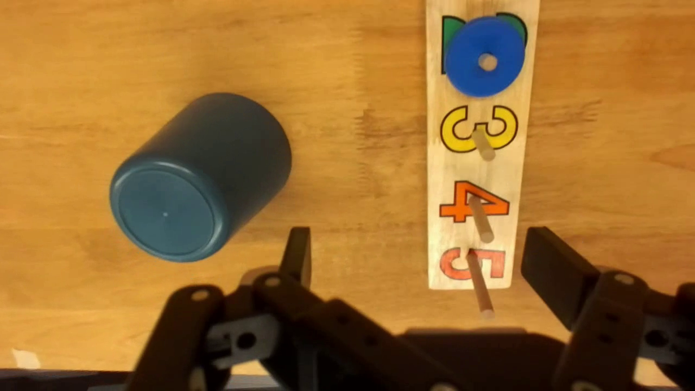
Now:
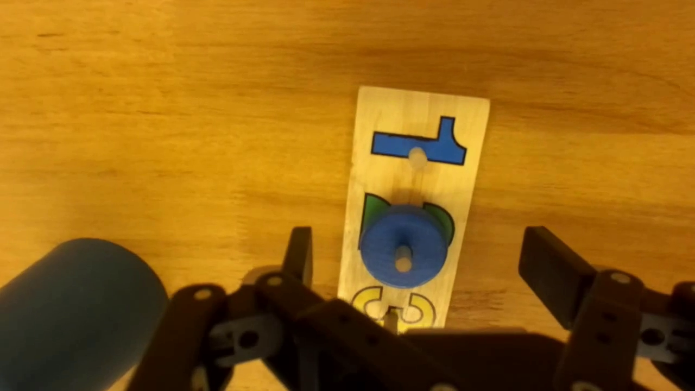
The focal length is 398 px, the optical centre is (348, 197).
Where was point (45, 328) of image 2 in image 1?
[217, 144]
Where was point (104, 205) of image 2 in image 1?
[230, 57]
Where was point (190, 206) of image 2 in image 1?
[310, 49]
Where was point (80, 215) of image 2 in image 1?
[209, 71]
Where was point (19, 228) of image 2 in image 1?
[154, 91]
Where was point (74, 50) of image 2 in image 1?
out of view
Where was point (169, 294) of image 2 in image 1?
[290, 141]
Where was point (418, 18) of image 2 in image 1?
out of view
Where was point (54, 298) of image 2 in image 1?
[215, 126]
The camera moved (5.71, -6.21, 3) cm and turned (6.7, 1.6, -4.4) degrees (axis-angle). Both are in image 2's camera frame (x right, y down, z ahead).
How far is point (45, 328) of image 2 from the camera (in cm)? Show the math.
In image 1: (217, 144)
Lens distortion: small
With the camera's turn undone = (217, 144) rotated by (-6.7, -1.6, 4.4) degrees = (209, 180)
Parallax in x = 209 - 45 = 164 px
Pixels from centre = 209 - 348 = -139 px
Depth = (focal length * move right - pixels from centre * move ahead) / parallax = (398 * 5.71 - (-139) * 3) / 164 = (2272.58 - (-417)) / 164 = 2689.58 / 164 = 16.4 cm
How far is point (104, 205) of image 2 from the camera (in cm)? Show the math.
In image 1: (230, 57)
Lens distortion: small
With the camera's turn undone = (230, 57) rotated by (-6.7, -1.6, 4.4) degrees = (231, 98)
Parallax in x = 231 - 104 = 127 px
Pixels from centre = 231 - 348 = -117 px
Depth = (focal length * move right - pixels from centre * move ahead) / parallax = (398 * 5.71 - (-117) * 3) / 127 = (2272.58 - (-351)) / 127 = 2623.58 / 127 = 20.7 cm
